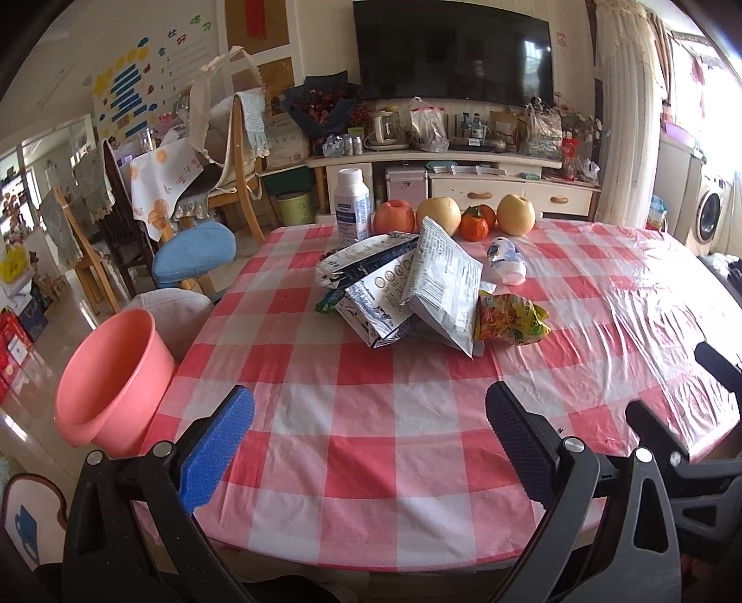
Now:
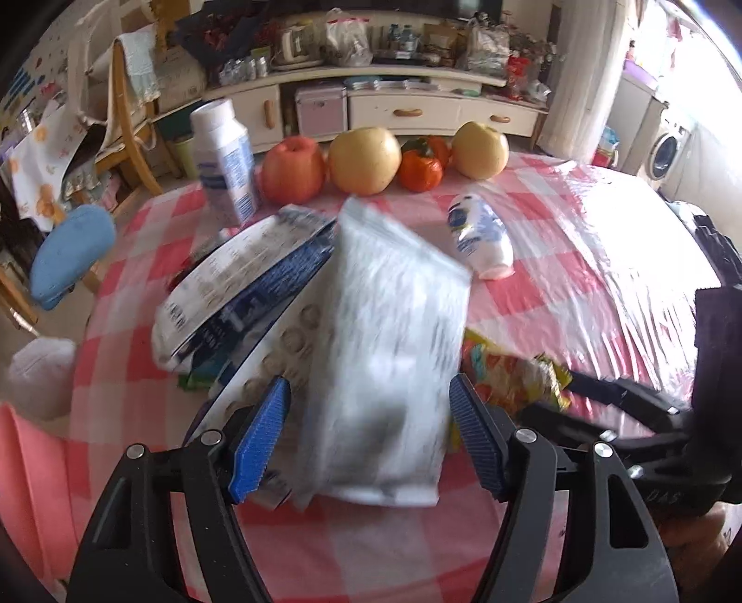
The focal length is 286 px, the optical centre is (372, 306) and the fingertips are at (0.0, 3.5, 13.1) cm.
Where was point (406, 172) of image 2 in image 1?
[464, 227]
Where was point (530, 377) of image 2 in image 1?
[516, 302]
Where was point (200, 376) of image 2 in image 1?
[332, 303]
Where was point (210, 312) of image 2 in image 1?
[353, 262]
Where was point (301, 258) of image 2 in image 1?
[402, 250]
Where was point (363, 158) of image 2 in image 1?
[437, 215]
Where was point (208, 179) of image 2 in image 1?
[344, 214]
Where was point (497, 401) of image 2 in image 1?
[498, 314]
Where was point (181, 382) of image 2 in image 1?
[317, 308]
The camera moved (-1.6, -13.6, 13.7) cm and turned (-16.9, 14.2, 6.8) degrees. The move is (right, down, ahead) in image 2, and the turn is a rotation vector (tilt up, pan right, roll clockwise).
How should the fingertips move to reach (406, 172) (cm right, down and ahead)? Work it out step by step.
Same point in image 1: (464, 227)
Lens distortion: small
Corrected for the turn = (464, 227) rotated by (16.9, -14.2, -6.8) degrees = (381, 124)
Shift in y = 124 - 172 = -48 px
Pixels from centre = 124 - 306 = -182 px
Depth = (focal length * move down - pixels from centre * move ahead) / shift = (286 * (-13.6) - (-182) * 13.7) / (-48) = (-3889.6 - (-2493.4)) / (-48) = -1396.2 / (-48) = 29.1 cm
Right of the camera ≈ 3.8 cm
Down from the camera ≈ -14.9 cm
Offset = (right, down, depth) - fingertips = (3.8, -14.9, 29.1) - (0.0, 3.5, 13.1) = (3.8, -18.4, 16.0) cm
Would the fingertips close on that exact spot? no
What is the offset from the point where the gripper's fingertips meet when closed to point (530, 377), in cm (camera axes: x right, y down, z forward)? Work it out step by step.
Same point in image 1: (516, 302)
Lens distortion: too large to triangulate
Depth ≈ 13.5 cm
Right of the camera ≈ 8.5 cm
Down from the camera ≈ 3.8 cm
Offset = (right, down, depth) - fingertips = (8.5, 3.8, 13.5) - (0.0, 3.5, 13.1) = (8.5, 0.3, 0.4) cm
Would the fingertips close on that exact spot? no
